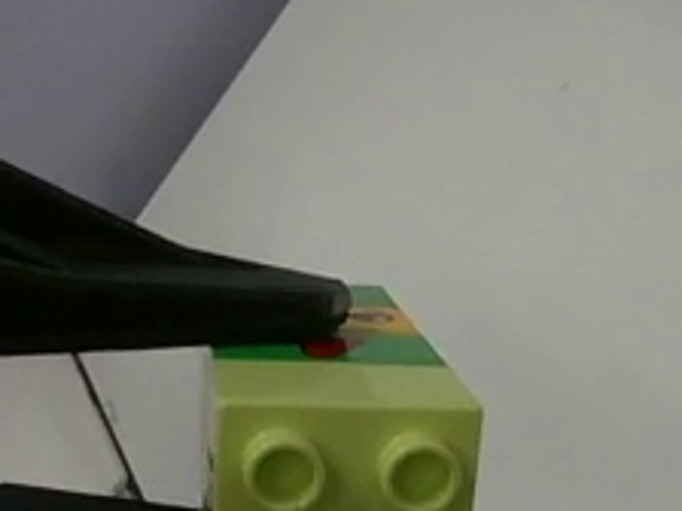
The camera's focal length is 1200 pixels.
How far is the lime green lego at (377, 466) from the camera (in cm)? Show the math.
Actual size ≈ 3.1 cm
Opposite edges: (211, 466), (476, 466)
Apparent size = 476 - 211 = 265 px
Depth = focal length · actual size / apparent size = 1200 · 3.1 / 265 = 14.0 cm
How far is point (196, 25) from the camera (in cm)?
70.6
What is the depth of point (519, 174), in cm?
50.8
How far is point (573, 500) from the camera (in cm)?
44.0
